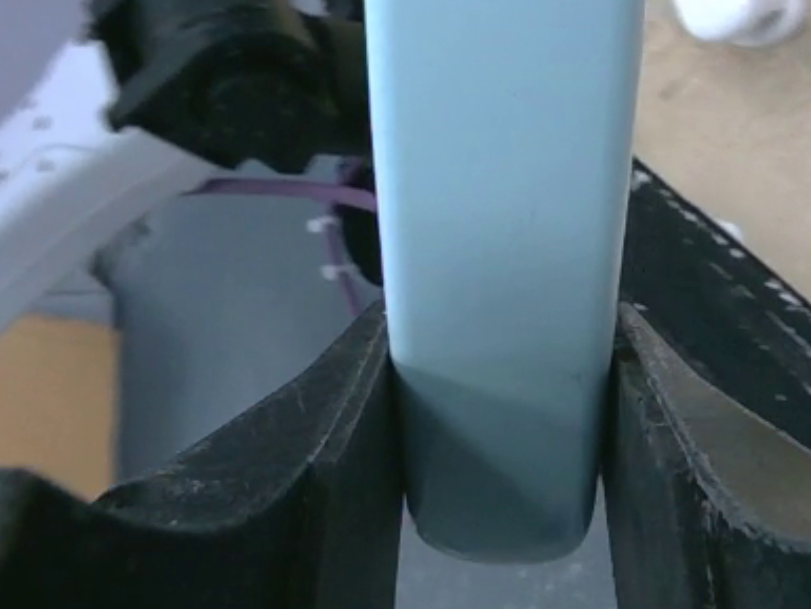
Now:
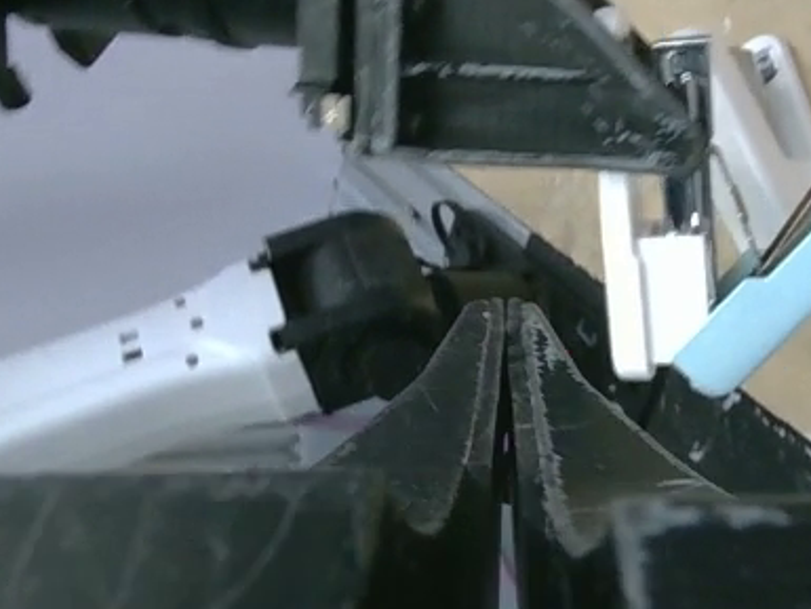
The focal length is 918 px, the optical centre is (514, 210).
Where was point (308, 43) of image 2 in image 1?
out of view
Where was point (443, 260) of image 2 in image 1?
[321, 12]
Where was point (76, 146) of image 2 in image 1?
out of view
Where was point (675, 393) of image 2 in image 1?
hidden
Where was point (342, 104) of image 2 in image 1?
out of view
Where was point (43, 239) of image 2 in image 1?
out of view
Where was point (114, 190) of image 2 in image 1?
out of view
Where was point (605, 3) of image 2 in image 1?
out of view
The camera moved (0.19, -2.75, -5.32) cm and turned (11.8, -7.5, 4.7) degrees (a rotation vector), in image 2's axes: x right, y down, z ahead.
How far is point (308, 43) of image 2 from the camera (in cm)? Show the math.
In image 1: out of view, so can't triangulate
Estimated depth ≈ 22.7 cm
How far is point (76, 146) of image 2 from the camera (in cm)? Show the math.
In image 1: out of view, so can't triangulate
Estimated depth ≈ 62.2 cm
